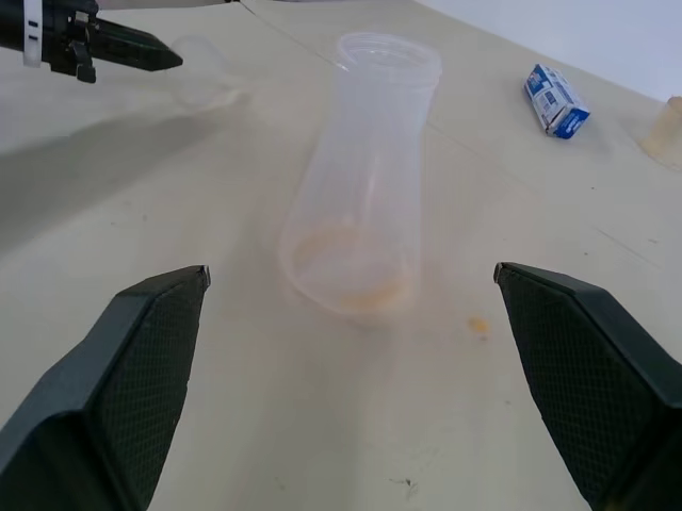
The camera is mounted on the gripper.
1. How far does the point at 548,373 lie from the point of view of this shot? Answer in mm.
79 millimeters.
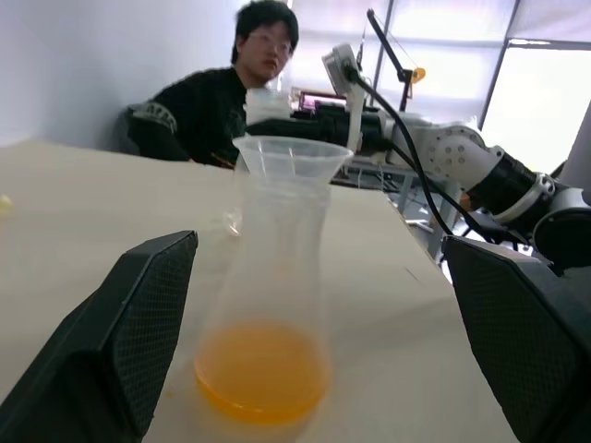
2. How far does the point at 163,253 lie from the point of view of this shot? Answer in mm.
77 millimeters.
